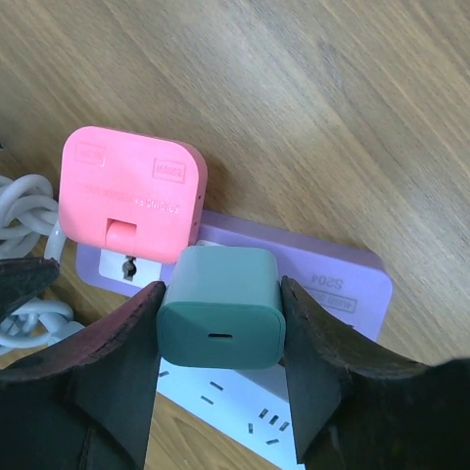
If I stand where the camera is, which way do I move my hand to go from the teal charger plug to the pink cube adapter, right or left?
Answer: left
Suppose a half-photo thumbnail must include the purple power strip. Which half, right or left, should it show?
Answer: right
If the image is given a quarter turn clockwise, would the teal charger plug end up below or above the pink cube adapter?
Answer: below
